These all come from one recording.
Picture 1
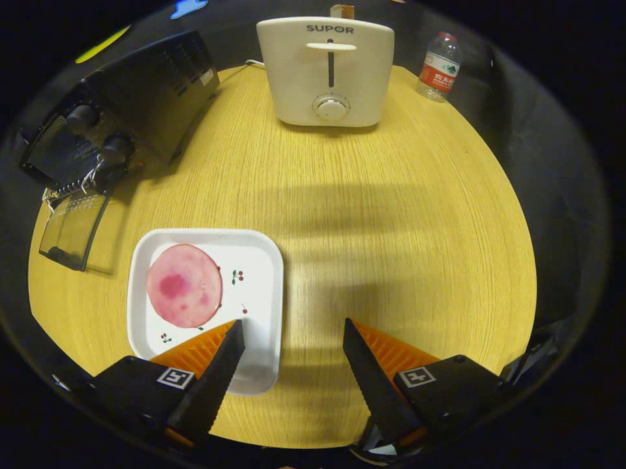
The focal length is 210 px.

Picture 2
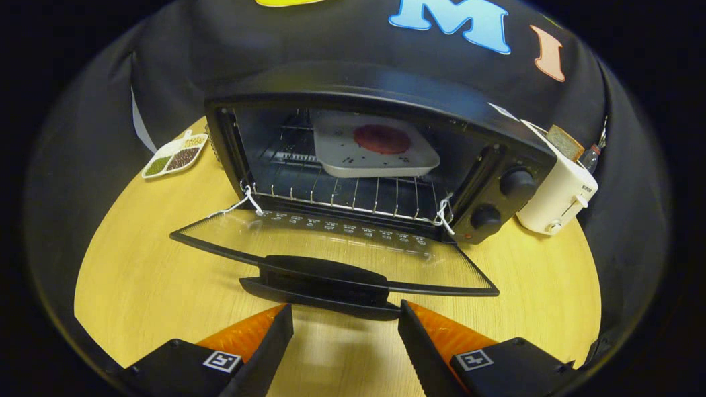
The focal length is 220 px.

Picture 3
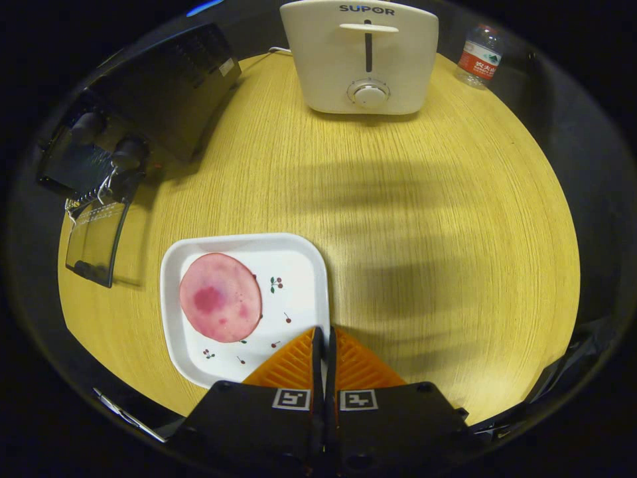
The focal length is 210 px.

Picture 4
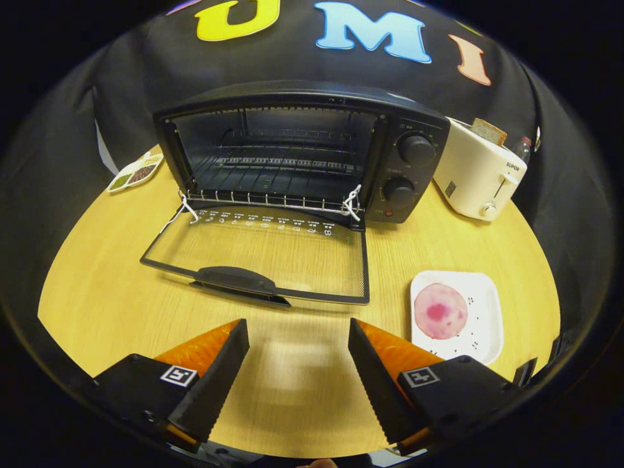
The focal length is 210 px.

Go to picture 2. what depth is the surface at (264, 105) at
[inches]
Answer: About 5.9 inches
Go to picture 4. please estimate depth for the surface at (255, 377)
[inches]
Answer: About 5.8 inches
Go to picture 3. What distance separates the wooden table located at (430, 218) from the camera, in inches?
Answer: About 5.6 inches
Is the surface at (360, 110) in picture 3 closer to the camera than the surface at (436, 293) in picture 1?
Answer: No
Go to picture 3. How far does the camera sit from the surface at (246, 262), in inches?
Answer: About 6.1 inches
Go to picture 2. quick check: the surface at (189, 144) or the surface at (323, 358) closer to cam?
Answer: The surface at (323, 358)
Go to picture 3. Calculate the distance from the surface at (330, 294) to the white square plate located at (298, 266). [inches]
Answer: About 1.3 inches
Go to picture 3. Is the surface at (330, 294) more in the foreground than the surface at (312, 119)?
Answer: Yes
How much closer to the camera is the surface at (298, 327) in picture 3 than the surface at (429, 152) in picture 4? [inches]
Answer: 1.2 inches
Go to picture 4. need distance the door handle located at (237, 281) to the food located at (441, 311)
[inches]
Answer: About 9.1 inches
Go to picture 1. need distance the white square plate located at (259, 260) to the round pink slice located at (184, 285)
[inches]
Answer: About 2.8 inches
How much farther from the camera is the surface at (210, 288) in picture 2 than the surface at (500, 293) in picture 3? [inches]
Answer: 3.0 inches
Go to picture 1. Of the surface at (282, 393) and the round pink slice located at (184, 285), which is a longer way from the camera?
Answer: The round pink slice located at (184, 285)
